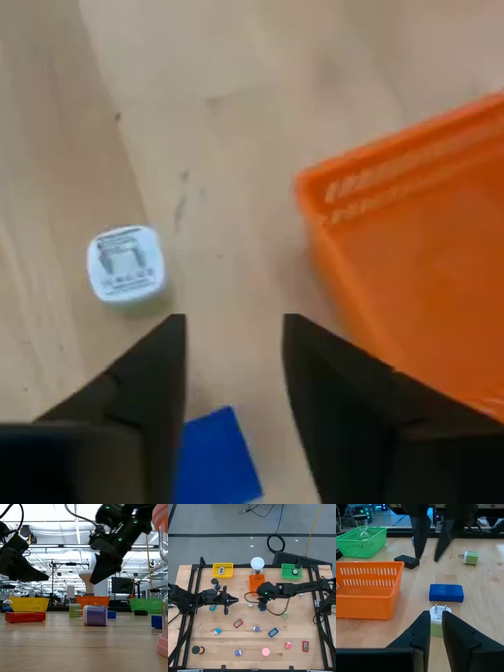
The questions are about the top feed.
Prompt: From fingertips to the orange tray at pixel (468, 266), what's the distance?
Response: Around 149 mm.

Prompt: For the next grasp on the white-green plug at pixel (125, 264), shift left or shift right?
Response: Left.

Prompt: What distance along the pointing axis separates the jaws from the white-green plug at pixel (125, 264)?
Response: Around 70 mm.

